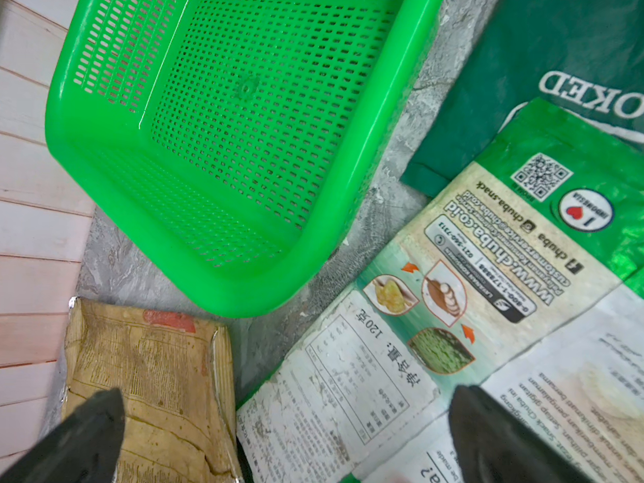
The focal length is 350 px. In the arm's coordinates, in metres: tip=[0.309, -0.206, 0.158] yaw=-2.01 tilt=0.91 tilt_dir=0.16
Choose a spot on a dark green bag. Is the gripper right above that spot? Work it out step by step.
Dark green bag: at (638, 28)
Going straight down, the gripper lands at: (427, 339)
Error right in the image ~ 0.115 m
Error up in the image ~ 0.141 m
Image right, in the arm's axes = (cos(yaw), sin(yaw)) = (cos(-2.01), sin(-2.01)) = (-0.425, -0.905)
Image up, in the arm's axes = (-sin(yaw), cos(yaw)) = (0.905, -0.425)
Move = error right * image right + error up * image up = 0.115 * (-0.425, -0.905) + 0.141 * (0.905, -0.425) = (0.079, -0.164) m
Target = tip + move = (0.309, -0.206) + (0.079, -0.164) = (0.388, -0.370) m
Distance to move = sqrt(0.079**2 + (-0.164)**2) = 0.182 m
Lined up (within 0.02 m)? 0.182 >= 0.02, so no
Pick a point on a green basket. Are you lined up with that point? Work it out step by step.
Green basket: at (252, 32)
Going straight down, the gripper lands at: (427, 339)
Error right in the image ~ -0.136 m
Error up in the image ~ 0.254 m
Image right, in the arm's axes = (cos(yaw), sin(yaw)) = (cos(-2.01), sin(-2.01)) = (-0.425, -0.905)
Image up, in the arm's axes = (-sin(yaw), cos(yaw)) = (0.905, -0.425)
Move = error right * image right + error up * image up = -0.136 * (-0.425, -0.905) + 0.254 * (0.905, -0.425) = (0.288, 0.015) m
Target = tip + move = (0.309, -0.206) + (0.288, 0.015) = (0.597, -0.191) m
Distance to move = sqrt(0.288**2 + 0.015**2) = 0.288 m
Lined up (within 0.02 m)? 0.288 >= 0.02, so no
